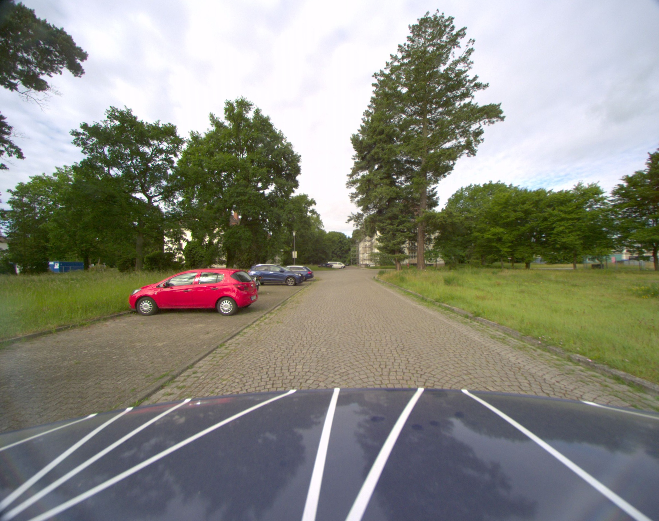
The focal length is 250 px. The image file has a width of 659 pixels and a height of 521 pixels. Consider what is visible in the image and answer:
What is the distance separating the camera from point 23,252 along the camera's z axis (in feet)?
116

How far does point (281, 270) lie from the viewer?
18.2 meters

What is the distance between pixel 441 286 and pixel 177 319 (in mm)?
12496

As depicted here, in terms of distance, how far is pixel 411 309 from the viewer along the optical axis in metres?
8.82

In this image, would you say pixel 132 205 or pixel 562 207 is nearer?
pixel 132 205

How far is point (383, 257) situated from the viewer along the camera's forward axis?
5914 cm

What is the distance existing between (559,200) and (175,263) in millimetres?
50144

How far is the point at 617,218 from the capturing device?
2130 centimetres

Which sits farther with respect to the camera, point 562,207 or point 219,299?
point 562,207

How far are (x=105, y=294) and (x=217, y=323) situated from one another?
434 cm

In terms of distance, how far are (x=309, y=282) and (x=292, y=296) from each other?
9.24 metres

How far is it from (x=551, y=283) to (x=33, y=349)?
70.7 feet

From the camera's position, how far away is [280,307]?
1009 centimetres

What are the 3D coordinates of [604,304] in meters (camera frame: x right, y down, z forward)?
(9.60, 1.53, 8.33)

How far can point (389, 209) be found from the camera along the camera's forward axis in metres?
30.0

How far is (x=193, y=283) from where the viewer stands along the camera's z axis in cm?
794

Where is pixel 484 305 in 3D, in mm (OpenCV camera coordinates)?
(5269, 1542, 8230)

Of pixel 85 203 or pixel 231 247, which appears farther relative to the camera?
pixel 231 247

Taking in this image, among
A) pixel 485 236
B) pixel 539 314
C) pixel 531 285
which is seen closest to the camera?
pixel 539 314

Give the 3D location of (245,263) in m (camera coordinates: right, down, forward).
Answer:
(-19.01, 0.78, 56.75)

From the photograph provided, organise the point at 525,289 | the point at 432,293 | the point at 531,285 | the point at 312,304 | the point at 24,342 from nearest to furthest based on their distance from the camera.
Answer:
the point at 24,342 < the point at 312,304 < the point at 432,293 < the point at 525,289 < the point at 531,285

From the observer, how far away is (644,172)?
1899cm

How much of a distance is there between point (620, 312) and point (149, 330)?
13.4 meters
